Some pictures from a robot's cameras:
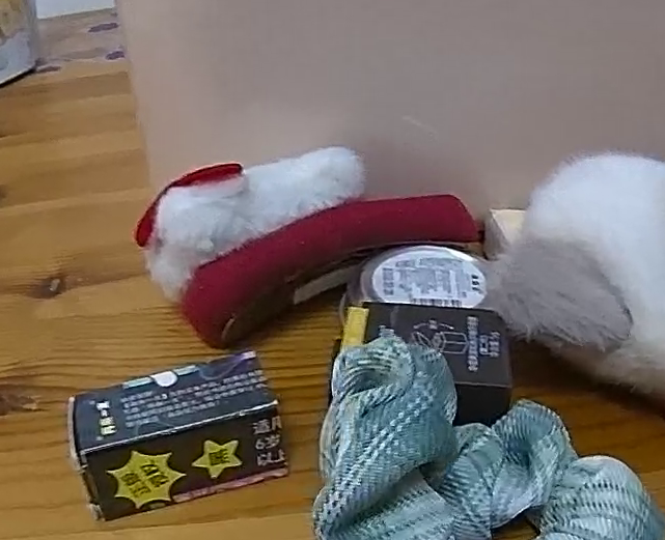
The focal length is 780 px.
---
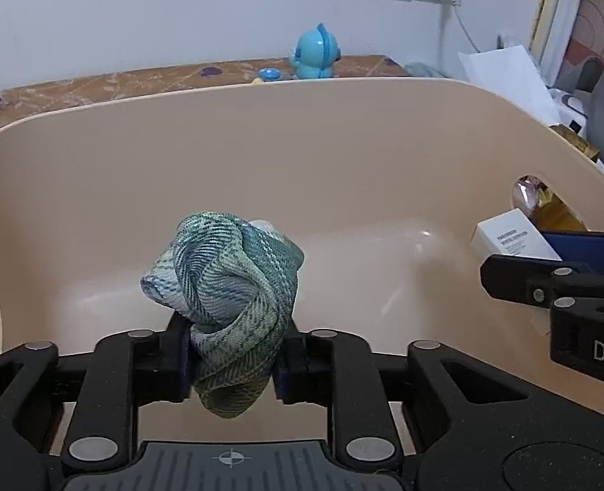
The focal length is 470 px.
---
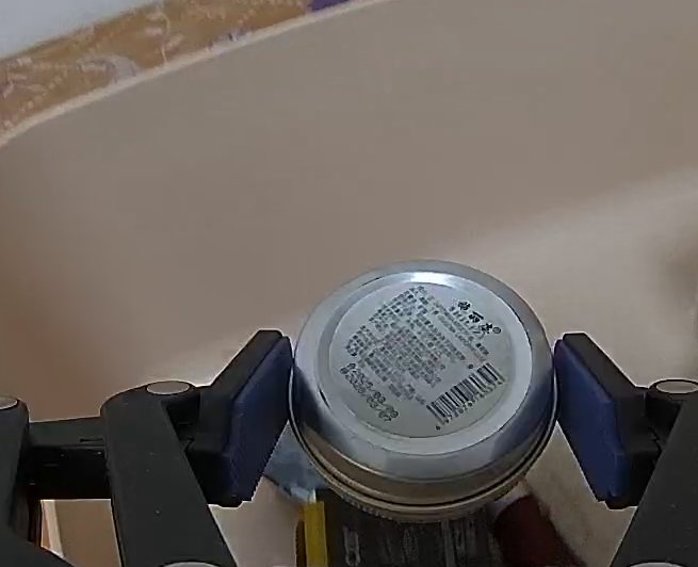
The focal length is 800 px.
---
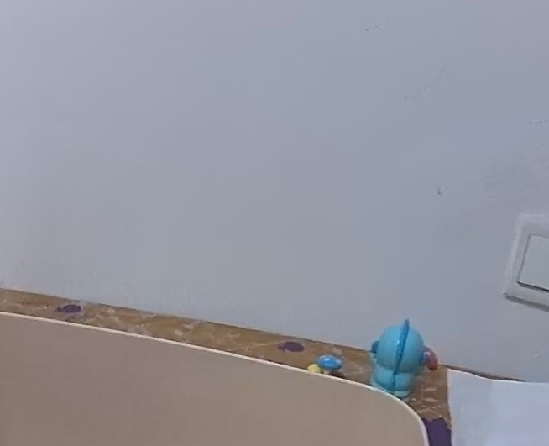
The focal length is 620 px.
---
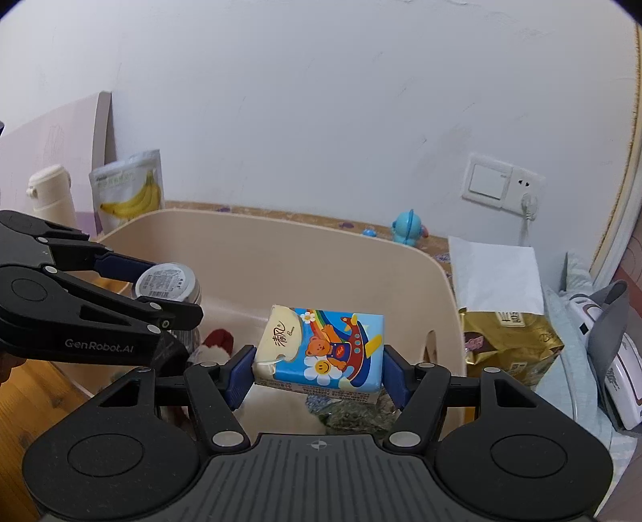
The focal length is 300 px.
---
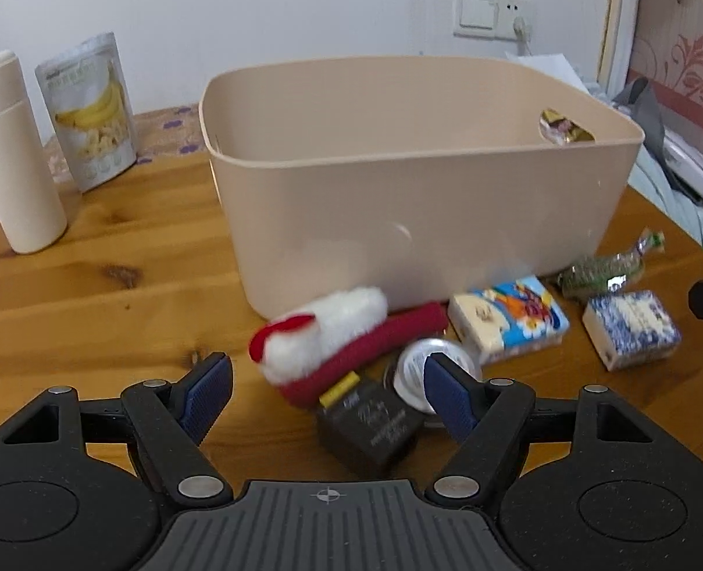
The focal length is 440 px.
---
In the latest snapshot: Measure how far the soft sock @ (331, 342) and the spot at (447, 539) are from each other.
Roughly 15.4 cm.
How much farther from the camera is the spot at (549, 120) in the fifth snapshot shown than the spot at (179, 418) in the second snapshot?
15.7 cm.
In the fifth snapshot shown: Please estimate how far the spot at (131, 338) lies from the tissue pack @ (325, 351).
Roughly 8.6 cm.
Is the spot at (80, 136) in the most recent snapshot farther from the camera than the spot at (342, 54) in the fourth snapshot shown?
No.
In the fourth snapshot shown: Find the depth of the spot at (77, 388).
Roughly 35.5 cm.
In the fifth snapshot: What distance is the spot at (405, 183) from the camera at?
Roughly 50.4 cm.
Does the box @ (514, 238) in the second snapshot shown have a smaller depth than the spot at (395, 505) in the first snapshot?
No.
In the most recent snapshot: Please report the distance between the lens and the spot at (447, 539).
Roughly 5.2 cm.
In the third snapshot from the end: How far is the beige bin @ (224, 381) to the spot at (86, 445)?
Roughly 10.6 cm.
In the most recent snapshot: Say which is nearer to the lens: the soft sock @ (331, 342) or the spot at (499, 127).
The soft sock @ (331, 342).
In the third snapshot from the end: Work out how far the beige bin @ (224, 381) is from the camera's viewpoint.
Roughly 33.7 cm.
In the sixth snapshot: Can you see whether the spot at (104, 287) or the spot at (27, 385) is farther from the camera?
The spot at (104, 287).
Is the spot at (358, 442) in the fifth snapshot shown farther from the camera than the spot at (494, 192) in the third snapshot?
No.
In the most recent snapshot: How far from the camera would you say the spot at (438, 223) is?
Roughly 21.7 cm.
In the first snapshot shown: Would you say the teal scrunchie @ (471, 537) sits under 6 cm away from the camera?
No.
